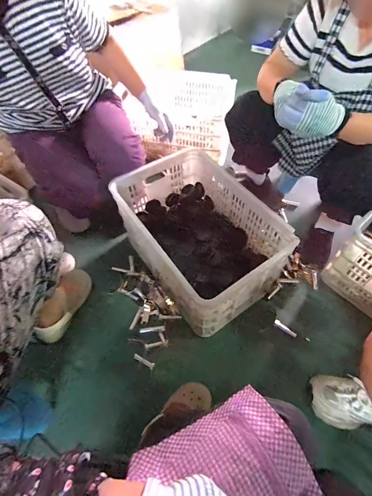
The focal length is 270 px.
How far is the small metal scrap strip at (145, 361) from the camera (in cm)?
79.4
